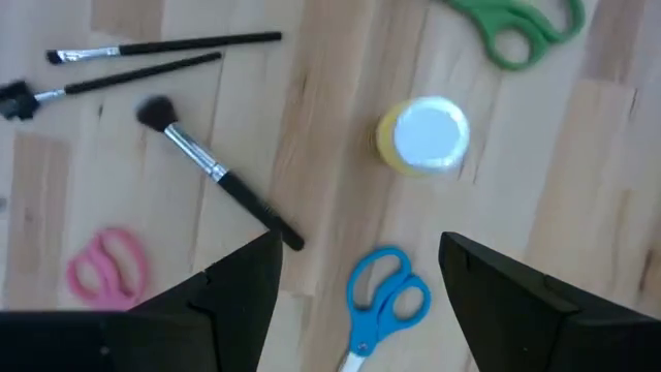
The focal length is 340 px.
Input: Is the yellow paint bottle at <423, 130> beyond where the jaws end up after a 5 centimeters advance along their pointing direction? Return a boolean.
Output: false
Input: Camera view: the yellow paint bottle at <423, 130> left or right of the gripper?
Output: right
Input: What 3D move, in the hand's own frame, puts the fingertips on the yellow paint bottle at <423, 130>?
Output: right 2.2 centimeters / up 3.3 centimeters / forward 1.9 centimeters
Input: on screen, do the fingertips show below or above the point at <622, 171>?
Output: below
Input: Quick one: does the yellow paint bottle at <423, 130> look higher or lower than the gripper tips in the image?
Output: higher
